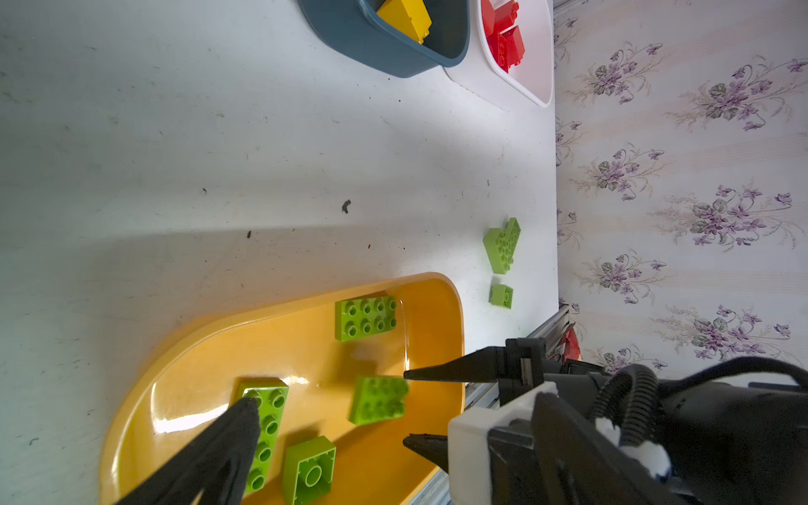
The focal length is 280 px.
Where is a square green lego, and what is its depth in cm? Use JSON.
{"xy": [309, 456], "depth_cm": 20.6}
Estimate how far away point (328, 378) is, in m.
0.240
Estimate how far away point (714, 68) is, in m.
0.556
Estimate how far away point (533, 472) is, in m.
0.109
